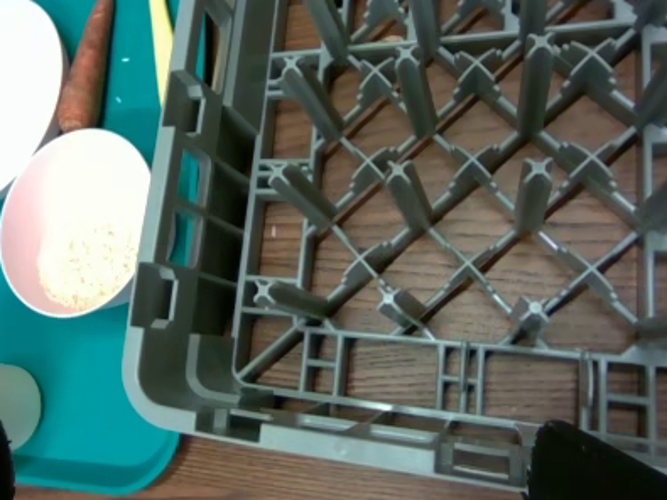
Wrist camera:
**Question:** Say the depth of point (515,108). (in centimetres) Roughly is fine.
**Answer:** 30

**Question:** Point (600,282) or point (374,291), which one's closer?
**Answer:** point (600,282)

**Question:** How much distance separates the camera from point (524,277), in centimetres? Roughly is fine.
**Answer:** 29

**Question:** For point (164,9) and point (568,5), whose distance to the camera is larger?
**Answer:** point (164,9)

